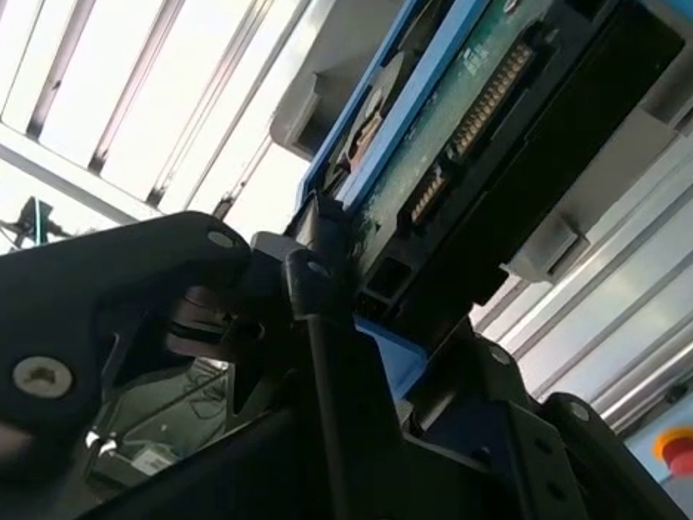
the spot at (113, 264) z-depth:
0.090 m
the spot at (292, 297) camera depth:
0.105 m
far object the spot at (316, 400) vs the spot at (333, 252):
the spot at (333, 252)
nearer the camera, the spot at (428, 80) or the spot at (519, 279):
the spot at (428, 80)
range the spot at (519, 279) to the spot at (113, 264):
0.352 m
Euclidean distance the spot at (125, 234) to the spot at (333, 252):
0.051 m
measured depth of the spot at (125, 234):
0.098 m
